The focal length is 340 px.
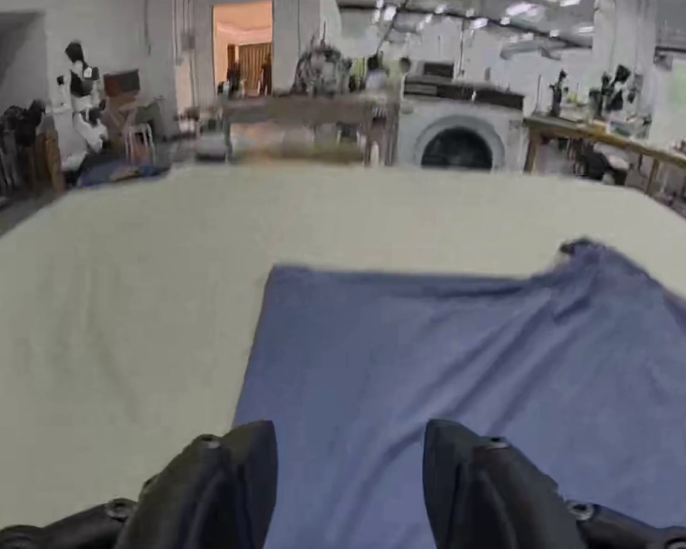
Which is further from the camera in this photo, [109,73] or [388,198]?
[109,73]

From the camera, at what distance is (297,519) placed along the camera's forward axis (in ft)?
0.676

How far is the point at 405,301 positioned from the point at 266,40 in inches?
259.95

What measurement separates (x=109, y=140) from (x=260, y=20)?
391.7 cm

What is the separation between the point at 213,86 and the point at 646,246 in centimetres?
679.0

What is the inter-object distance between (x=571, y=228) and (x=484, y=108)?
3.094 feet

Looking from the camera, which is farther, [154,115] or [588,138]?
[154,115]

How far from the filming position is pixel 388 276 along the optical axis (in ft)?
1.557

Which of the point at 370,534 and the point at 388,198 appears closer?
the point at 370,534

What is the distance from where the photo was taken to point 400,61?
5.573 metres

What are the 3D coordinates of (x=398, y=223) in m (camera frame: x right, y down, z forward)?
(0.103, -0.095, 0.627)

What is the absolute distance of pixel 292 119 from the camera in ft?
4.983

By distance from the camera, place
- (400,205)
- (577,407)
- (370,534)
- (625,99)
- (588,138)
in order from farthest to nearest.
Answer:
(625,99) > (588,138) > (400,205) > (577,407) > (370,534)

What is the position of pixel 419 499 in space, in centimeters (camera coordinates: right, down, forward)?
(5.7, 17.0, 22.1)

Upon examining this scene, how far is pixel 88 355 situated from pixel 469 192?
2.778 feet

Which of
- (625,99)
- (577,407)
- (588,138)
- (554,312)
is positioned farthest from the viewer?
(625,99)

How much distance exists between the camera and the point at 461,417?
11.22 inches

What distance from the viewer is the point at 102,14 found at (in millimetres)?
3401

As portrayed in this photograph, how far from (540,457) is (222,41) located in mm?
7137

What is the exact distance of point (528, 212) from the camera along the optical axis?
0.714 metres

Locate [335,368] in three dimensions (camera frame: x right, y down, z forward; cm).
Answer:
(-0.8, 9.3, 33.4)

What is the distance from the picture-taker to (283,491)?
0.224 meters

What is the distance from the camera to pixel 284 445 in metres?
0.258
